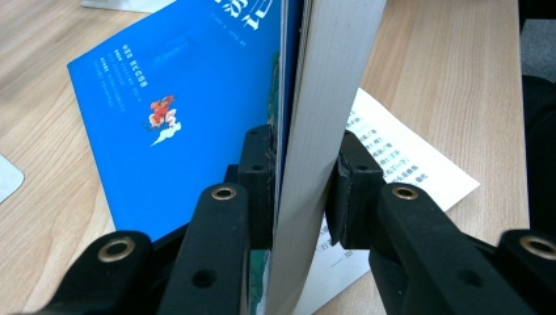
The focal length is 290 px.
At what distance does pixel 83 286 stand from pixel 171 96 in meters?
0.147

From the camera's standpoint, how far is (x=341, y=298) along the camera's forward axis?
5.54 inches

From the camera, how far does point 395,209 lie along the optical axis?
0.226 feet

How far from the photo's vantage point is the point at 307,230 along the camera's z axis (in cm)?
8.8

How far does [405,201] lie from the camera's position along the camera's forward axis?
7.2 centimetres

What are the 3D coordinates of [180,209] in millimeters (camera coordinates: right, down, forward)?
(-50, 26, 146)

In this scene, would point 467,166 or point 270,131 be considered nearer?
point 270,131

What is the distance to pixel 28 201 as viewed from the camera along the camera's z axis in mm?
187

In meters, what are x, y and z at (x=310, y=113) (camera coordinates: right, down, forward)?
(0.008, -0.011, 0.069)

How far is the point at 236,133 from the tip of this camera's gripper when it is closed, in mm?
56

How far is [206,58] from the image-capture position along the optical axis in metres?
0.184

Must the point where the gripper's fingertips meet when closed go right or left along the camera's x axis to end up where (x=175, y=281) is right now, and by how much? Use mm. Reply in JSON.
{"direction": "left", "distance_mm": 28}

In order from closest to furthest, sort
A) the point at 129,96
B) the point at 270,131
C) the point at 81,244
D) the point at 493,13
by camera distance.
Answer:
the point at 270,131
the point at 81,244
the point at 129,96
the point at 493,13

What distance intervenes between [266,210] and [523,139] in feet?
0.629

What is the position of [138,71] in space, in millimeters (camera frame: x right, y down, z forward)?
(-98, -60, 198)

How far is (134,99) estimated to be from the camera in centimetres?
18.7

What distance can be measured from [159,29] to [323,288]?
0.210 m

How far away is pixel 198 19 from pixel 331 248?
180 mm

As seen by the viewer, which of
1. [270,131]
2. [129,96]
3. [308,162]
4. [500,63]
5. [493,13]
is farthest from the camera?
[493,13]

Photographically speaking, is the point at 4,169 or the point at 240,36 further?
the point at 4,169

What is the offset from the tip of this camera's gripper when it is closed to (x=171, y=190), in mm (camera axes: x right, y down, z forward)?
(-68, 16, 43)

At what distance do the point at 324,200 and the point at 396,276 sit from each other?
2.7 cm

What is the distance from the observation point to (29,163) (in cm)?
20.5

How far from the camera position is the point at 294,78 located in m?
0.067

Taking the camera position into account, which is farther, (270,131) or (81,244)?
(81,244)

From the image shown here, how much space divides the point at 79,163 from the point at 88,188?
2.5 cm

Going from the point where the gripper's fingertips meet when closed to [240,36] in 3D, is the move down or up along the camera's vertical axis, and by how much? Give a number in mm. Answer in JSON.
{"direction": "up", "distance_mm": 80}
